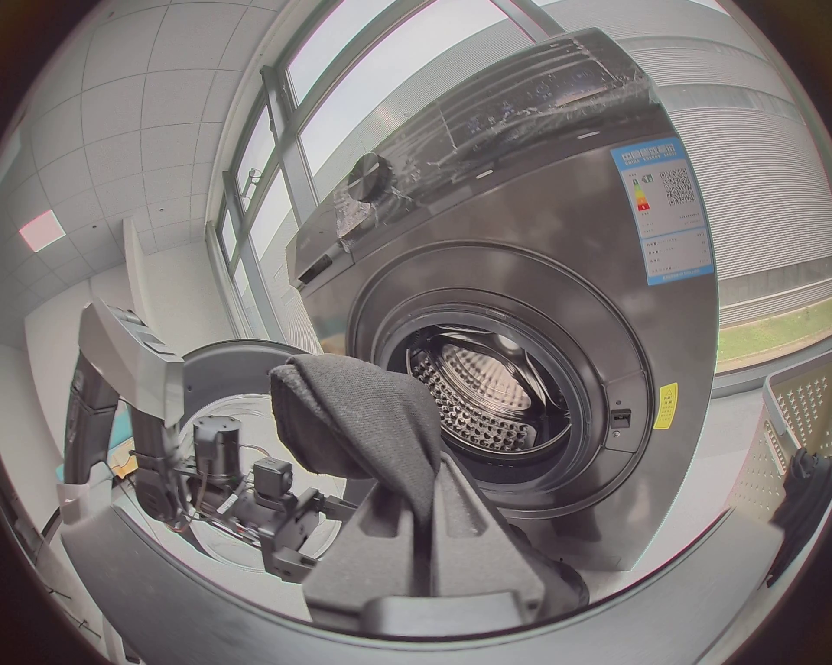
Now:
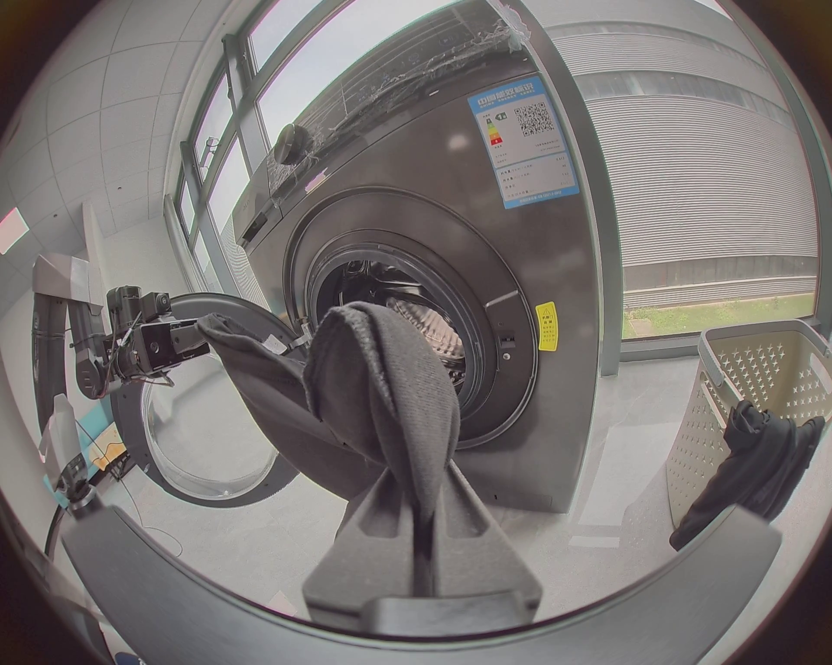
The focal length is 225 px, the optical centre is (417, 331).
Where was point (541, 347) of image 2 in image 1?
[656, 426]
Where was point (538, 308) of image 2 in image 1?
[662, 389]
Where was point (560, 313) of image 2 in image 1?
[680, 393]
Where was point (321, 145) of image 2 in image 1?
[418, 182]
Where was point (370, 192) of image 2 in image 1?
[481, 247]
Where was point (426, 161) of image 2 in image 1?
[560, 218]
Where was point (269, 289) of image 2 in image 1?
[327, 337]
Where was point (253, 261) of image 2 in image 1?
[309, 304]
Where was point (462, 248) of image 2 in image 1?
[590, 322]
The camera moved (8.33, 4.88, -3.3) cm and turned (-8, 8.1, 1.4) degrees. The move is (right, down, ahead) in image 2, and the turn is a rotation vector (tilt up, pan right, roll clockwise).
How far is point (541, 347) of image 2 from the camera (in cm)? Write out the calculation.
In image 1: (656, 426)
Lens distortion: too large to triangulate
Estimated depth ≈ 22.3 cm
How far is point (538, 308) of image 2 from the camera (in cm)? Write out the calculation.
In image 1: (662, 389)
Lens distortion: too large to triangulate
Estimated depth ≈ 20.7 cm
